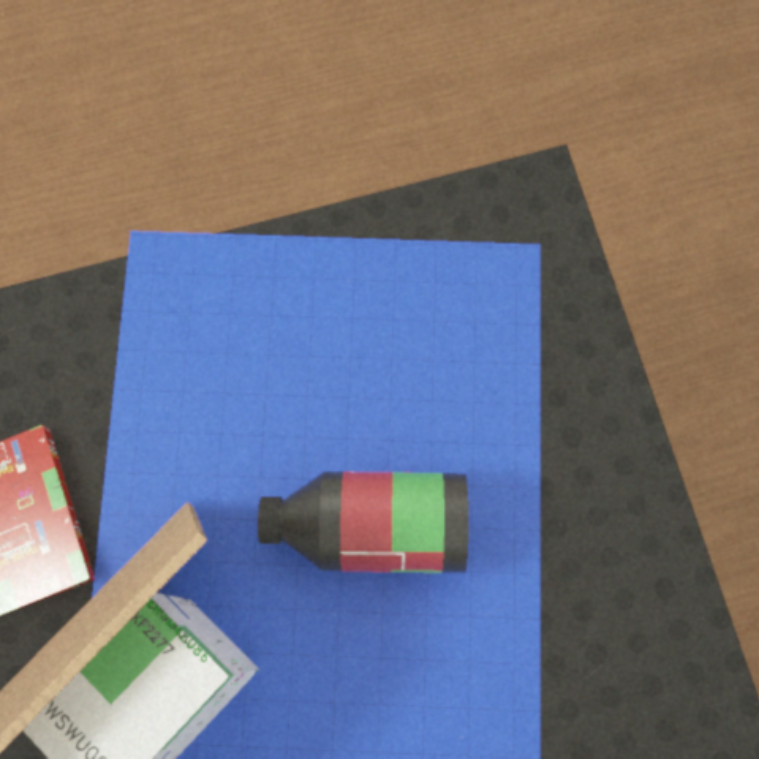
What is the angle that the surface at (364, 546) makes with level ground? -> 35 deg
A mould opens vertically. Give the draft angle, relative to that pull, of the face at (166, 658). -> 90 deg
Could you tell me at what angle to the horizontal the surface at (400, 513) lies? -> 4 deg
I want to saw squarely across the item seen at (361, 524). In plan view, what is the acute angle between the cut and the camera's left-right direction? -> 87 deg
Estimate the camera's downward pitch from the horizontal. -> 76 deg
